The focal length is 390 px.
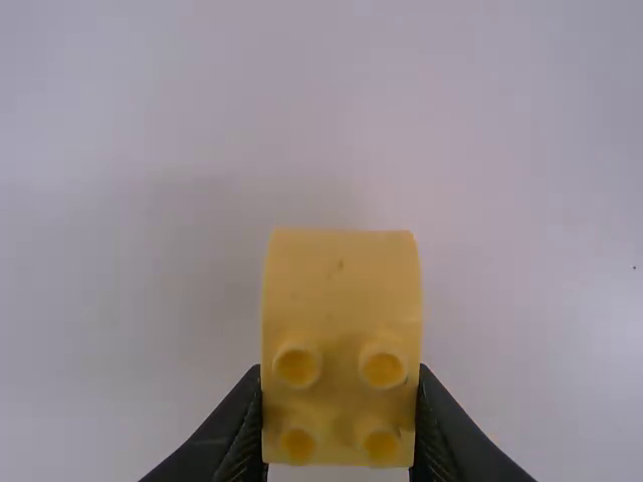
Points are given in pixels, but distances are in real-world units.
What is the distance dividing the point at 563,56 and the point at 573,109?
0.063 feet

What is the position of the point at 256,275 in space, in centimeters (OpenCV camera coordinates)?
(-2.6, 1.1, 14.1)

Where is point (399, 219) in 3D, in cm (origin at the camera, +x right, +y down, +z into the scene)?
(2.5, -0.9, 14.1)

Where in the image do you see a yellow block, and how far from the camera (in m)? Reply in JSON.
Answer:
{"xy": [342, 291], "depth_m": 0.078}

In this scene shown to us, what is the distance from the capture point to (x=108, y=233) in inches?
5.39

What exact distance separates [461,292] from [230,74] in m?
0.113

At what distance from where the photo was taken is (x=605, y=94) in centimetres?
14.1

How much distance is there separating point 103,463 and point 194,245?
8.8 cm

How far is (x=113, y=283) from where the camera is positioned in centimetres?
13.8

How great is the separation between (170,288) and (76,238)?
1.45 inches

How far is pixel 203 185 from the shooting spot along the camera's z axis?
0.450 ft

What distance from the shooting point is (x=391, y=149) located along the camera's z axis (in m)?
0.139

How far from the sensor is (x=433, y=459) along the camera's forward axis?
0.220ft

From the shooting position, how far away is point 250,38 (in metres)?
0.134

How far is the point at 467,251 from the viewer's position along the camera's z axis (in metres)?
0.143
